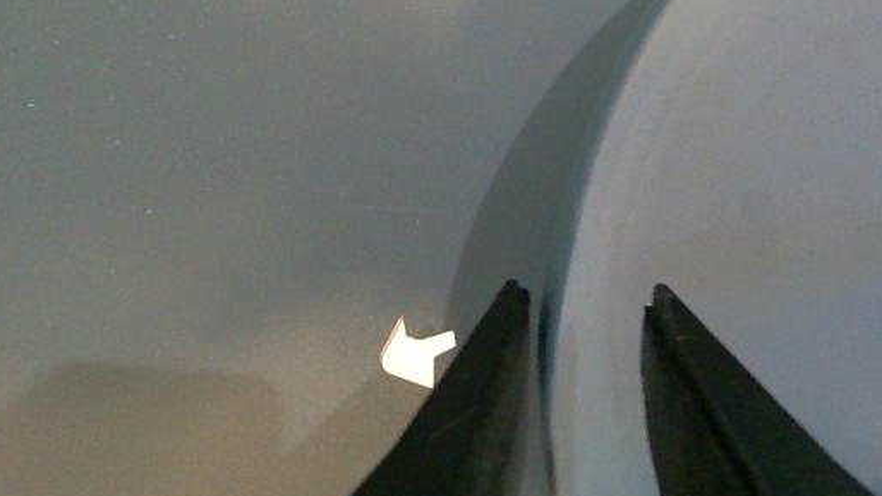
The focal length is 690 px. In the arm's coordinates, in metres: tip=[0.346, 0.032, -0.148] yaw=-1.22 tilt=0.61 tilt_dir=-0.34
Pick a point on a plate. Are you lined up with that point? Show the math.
Plate: pixel (834, 155)
Spot straight below the gripper: (545, 282)
Error right in the picture: about 0.064 m
Error up in the picture: about 0.021 m
Picture right, in the arm's axes = (cos(yaw), sin(yaw)) = (cos(-1.22), sin(-1.22)) = (0.344, -0.939)
Picture up, in the arm's axes = (-sin(yaw), cos(yaw)) = (0.939, 0.344)
Move = error right * picture right + error up * picture up = 0.064 * (0.344, -0.939) + 0.021 * (0.939, 0.344) = (0.042, -0.053) m
Goal = tip + move = (0.346, 0.032) + (0.042, -0.053) = (0.388, -0.021) m
Length of the move = sqrt(0.042^2 + (-0.053)^2) = 0.068 m
Lined up (within 0.02 m)? 0.068 >= 0.02, so no
